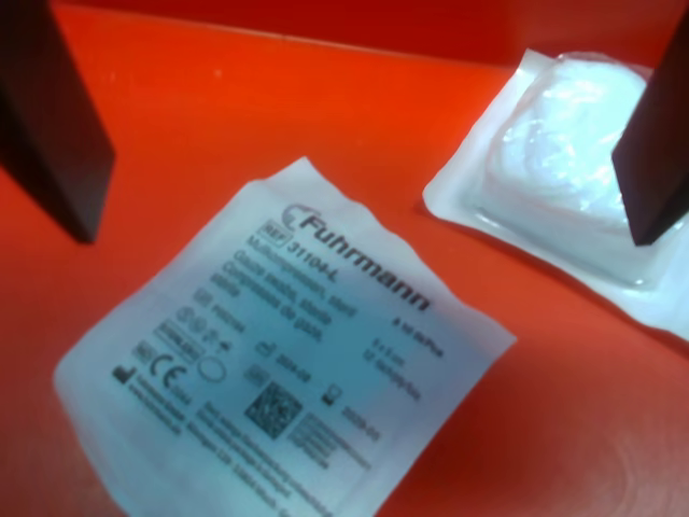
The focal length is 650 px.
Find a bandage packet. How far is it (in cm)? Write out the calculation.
Location: (278, 376)
Opposite edges: (153, 278), (393, 488)
Size in the image = sqrt((393 - 153)^2 + (488 - 278)^2) = 319 px
True size ≈ 6.9 cm
Distance from the camera = focal length * true size / size in the image = 650 * 6.9 / 319 = 14.1 cm
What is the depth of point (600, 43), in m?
0.204
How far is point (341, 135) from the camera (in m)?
0.206
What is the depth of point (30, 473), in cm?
15.2
